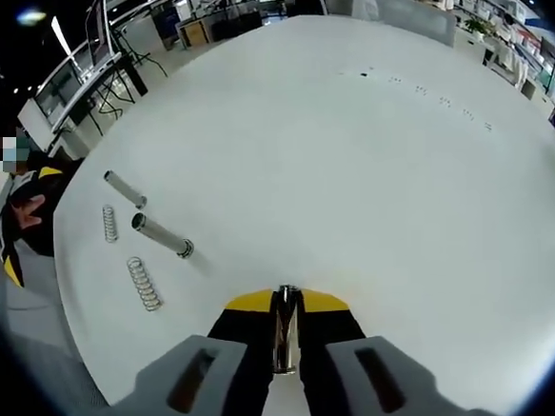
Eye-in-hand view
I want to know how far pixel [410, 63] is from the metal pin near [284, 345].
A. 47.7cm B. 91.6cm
A
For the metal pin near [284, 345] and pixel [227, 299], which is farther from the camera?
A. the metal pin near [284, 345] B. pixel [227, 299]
B
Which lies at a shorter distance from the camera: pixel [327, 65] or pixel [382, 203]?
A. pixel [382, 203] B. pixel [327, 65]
A
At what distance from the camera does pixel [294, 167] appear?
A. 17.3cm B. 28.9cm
A
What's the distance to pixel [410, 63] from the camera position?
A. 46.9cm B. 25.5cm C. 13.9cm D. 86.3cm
B
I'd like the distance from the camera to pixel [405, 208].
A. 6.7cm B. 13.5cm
B
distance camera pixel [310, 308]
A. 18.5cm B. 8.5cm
B
